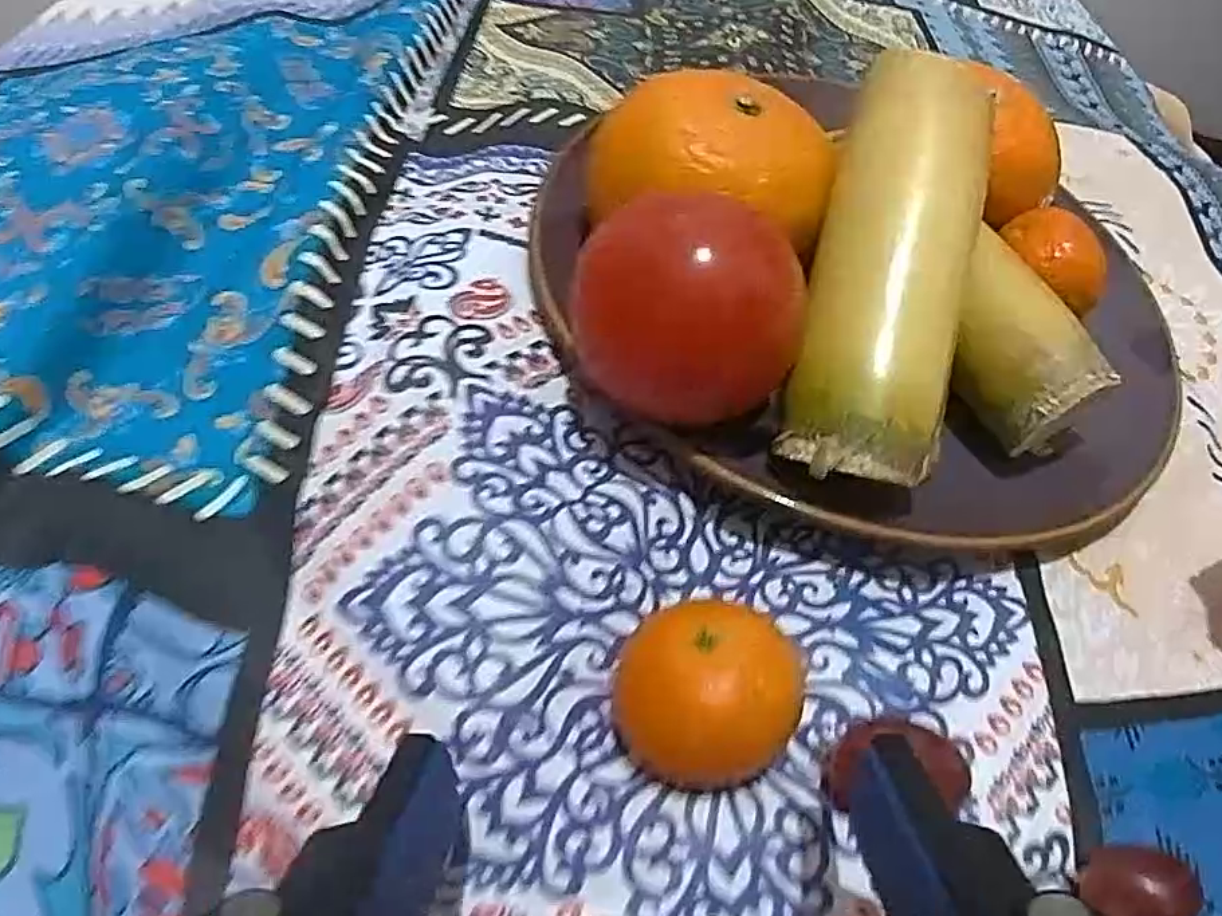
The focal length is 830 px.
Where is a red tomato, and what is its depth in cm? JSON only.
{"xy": [690, 290], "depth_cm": 14.8}
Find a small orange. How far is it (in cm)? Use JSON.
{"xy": [704, 683], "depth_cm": 13.5}
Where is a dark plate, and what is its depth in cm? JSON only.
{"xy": [987, 502], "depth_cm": 18.5}
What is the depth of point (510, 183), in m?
0.228
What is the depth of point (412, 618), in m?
0.155
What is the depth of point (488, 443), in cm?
17.6
